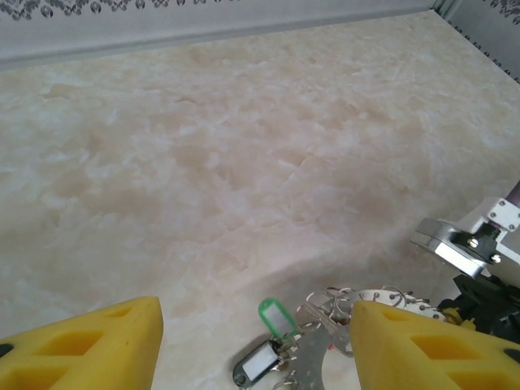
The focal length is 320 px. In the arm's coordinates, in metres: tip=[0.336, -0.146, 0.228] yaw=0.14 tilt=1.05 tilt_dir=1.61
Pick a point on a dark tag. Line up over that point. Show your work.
Dark tag: pixel (256, 366)
Where the gripper would land: (210, 374)
Error right in the image ≈ 0.038 m
Error up in the image ≈ 0.006 m
Image right, in the arm's axes = (cos(yaw), sin(yaw)) = (cos(0.14), sin(0.14)) = (0.990, 0.140)
Image up, in the arm's axes = (-sin(yaw), cos(yaw)) = (-0.140, 0.990)
Move = error right * image right + error up * image up = 0.038 * (0.990, 0.140) + 0.006 * (-0.140, 0.990) = (0.037, 0.011) m
Goal = tip + move = (0.336, -0.146) + (0.037, 0.011) = (0.373, -0.135) m
Distance to move = sqrt(0.037^2 + 0.011^2) = 0.039 m
Lined up before moving (within 0.02 m)? 0.039 >= 0.02, so no
